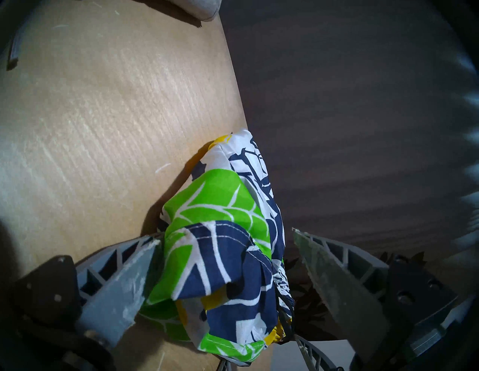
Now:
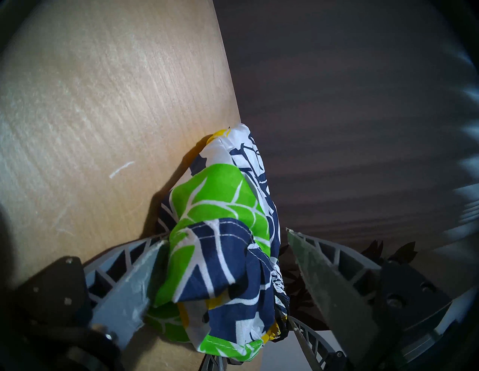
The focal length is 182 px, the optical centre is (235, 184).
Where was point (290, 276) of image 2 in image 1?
[300, 289]
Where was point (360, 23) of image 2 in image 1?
[360, 39]
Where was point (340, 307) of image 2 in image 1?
on the gripper
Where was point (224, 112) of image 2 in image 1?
[234, 129]
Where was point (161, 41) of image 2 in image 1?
[186, 72]
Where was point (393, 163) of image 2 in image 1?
[399, 174]
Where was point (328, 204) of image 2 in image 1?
[336, 216]
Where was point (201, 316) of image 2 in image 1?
on the gripper
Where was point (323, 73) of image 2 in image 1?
[327, 90]
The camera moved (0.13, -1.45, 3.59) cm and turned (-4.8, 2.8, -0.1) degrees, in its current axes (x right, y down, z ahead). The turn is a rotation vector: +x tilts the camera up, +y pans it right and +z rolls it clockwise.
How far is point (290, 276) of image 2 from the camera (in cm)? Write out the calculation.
Same point in image 1: (300, 289)
Lens distortion: too large to triangulate
Depth by eye ≈ 102.4 cm
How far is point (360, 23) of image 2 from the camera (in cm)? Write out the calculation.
Same point in image 1: (360, 39)
Lens distortion: too large to triangulate
Depth by eye ≈ 56.7 cm
